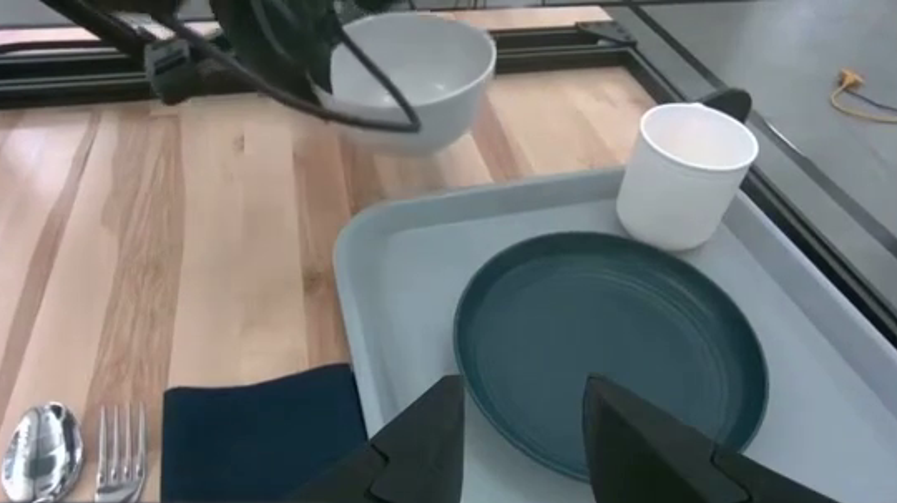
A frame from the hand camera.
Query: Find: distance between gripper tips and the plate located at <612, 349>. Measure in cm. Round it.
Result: Looks like 28 centimetres.
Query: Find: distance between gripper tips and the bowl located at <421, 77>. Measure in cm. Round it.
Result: Looks like 43 centimetres.
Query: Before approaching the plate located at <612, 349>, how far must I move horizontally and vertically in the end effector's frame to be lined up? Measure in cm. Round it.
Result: Shift 8 centimetres to the right and 11 centimetres down.
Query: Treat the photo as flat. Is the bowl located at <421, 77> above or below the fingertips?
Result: The bowl located at <421, 77> appears above the fingertips in the photo.
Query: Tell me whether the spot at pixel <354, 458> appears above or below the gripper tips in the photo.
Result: In the photo, the spot at pixel <354, 458> is below the gripper tips.
